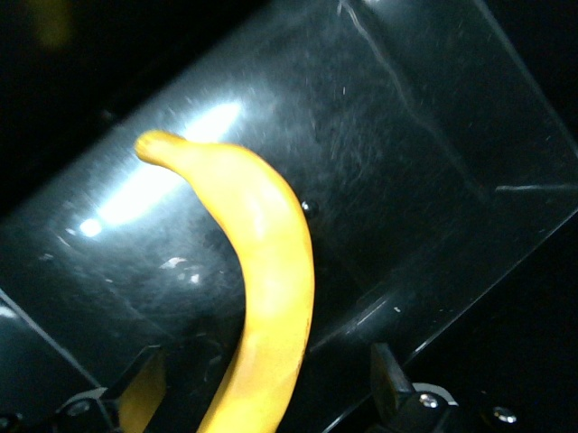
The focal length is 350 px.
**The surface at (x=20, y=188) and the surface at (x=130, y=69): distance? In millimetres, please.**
About 81 mm.

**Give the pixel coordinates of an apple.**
I can't answer that: there isn't an apple in the photo.

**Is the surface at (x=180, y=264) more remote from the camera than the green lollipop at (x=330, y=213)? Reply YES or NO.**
This photo doesn't show any green lollipop.

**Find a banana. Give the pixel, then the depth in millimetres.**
(x=267, y=271), 156 mm

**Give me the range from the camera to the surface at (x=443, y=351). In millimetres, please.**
198 mm.

